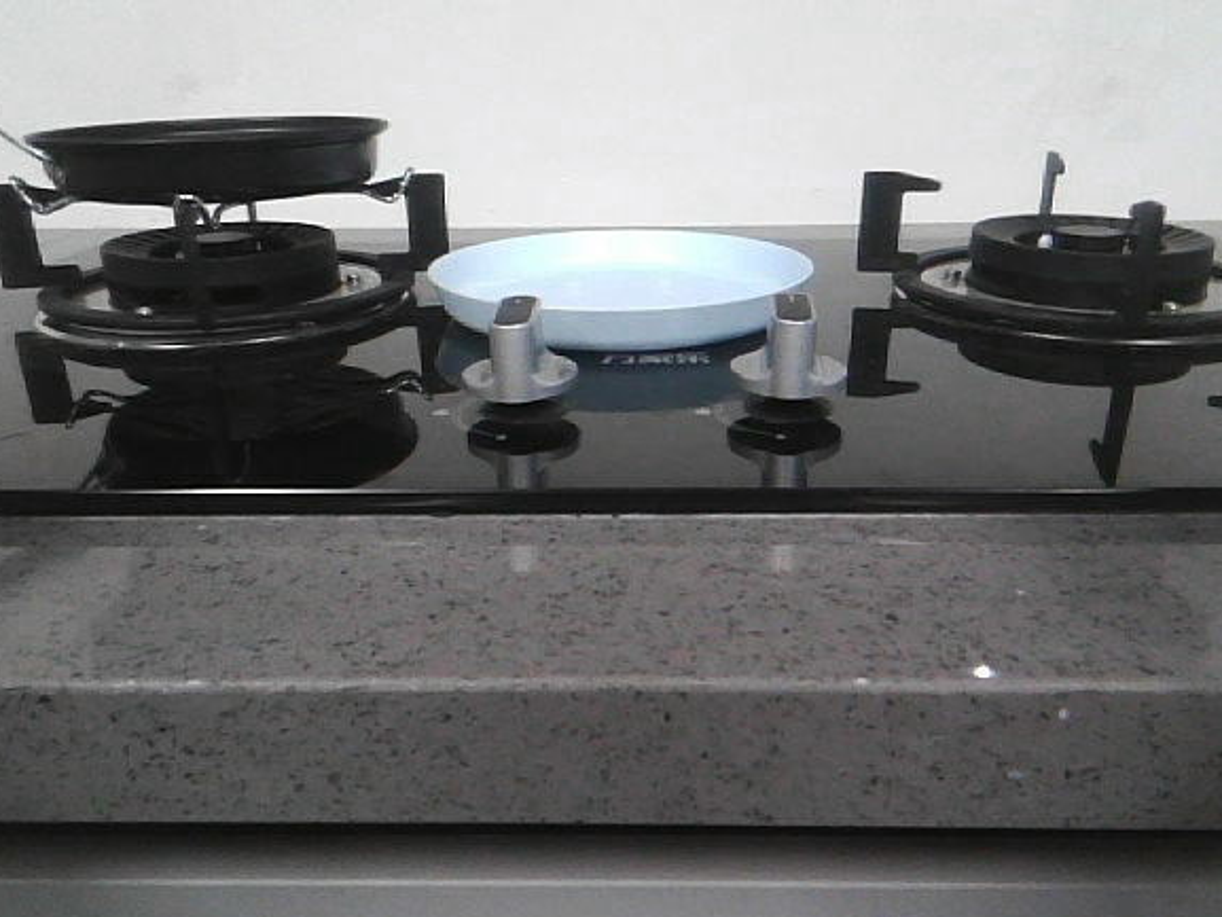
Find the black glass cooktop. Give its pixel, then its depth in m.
(640, 433), 0.852 m
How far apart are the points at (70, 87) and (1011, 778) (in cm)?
81.0
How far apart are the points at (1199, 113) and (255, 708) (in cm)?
78.9
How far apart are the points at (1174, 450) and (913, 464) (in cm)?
20.9
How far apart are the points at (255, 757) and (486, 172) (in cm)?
61.6
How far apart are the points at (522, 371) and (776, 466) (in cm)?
9.3
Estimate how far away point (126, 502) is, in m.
0.316
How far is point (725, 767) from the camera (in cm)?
24.0
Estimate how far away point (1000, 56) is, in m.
0.741
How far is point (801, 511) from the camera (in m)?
0.309
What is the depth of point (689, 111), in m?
0.755
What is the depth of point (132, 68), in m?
0.754
